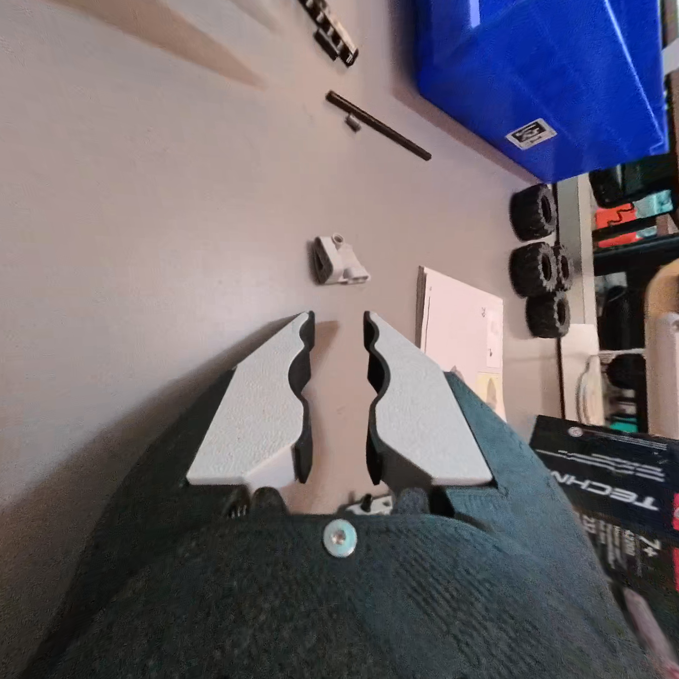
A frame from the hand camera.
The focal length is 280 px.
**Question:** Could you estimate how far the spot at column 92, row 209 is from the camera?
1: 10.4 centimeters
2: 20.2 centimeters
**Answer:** 1

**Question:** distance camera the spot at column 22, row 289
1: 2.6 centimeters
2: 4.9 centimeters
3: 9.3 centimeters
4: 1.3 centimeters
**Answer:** 3

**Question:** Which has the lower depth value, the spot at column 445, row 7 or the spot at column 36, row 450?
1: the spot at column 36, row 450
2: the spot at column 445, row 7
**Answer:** 1

